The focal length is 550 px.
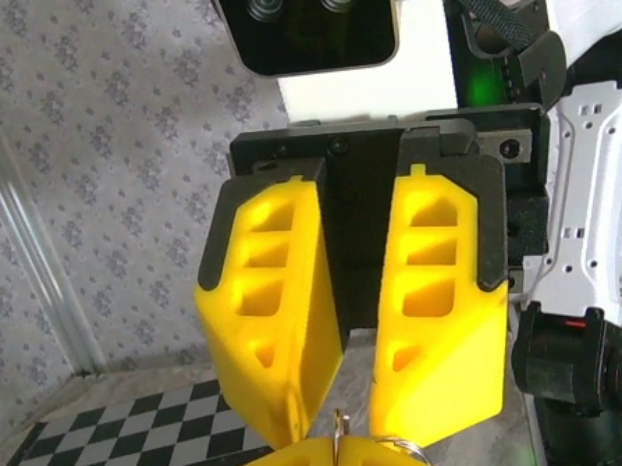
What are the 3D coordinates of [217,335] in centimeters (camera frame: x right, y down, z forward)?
(-2.0, 2.2, 11.5)

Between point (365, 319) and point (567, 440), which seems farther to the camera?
point (567, 440)

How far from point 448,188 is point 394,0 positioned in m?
0.047

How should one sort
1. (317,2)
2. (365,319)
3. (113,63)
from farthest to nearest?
(113,63), (365,319), (317,2)

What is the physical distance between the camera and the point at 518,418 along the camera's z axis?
54.1cm

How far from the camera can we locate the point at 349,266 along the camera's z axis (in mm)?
172

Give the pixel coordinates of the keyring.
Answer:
(398, 443)

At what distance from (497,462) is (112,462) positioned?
404mm

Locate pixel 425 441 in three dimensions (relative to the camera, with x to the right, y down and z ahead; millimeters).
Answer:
(22, 41, 103)

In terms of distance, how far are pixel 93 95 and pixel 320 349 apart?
2.606 ft

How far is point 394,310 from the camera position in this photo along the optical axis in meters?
0.109

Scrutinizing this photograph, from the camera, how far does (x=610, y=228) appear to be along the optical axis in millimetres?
420

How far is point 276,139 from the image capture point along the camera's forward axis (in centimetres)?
15.7

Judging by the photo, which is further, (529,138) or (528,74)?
(528,74)

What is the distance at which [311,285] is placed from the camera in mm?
122

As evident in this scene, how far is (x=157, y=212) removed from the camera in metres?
0.863

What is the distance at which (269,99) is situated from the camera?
764mm

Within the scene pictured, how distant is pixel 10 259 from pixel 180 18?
475 mm
